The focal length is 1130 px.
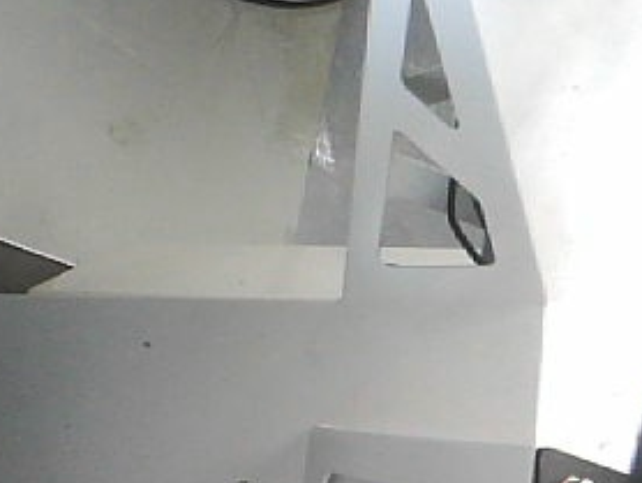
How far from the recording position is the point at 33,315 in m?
0.759

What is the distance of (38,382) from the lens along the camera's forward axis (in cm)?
72.0

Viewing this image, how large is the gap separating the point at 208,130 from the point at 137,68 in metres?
0.103

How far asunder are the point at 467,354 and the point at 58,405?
0.983 ft

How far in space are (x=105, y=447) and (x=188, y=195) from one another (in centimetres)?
57.7

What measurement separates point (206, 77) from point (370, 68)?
79.5 cm

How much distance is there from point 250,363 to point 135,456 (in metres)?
0.091

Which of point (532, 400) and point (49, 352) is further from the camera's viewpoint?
point (49, 352)

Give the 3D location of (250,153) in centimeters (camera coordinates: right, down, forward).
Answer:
(-7.8, -9.8, 125.8)

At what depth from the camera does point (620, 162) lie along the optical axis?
1.575 ft

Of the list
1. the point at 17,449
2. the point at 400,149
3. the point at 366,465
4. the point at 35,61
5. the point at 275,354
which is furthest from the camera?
the point at 35,61

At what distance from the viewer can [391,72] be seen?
1.530 ft

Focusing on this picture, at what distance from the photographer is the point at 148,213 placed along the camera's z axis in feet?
3.815

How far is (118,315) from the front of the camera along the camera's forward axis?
69.0 cm

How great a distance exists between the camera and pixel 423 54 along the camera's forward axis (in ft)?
1.510

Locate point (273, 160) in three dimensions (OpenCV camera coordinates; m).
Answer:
(-0.053, -0.091, 1.274)

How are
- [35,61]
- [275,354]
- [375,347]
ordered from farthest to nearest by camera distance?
1. [35,61]
2. [275,354]
3. [375,347]

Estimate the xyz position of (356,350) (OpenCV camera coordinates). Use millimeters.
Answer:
(17, 52, 547)

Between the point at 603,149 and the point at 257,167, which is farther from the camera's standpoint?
the point at 257,167

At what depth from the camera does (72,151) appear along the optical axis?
1126 millimetres

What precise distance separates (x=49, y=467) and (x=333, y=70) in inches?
30.82

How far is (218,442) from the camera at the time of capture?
581 millimetres

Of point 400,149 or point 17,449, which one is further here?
point 17,449
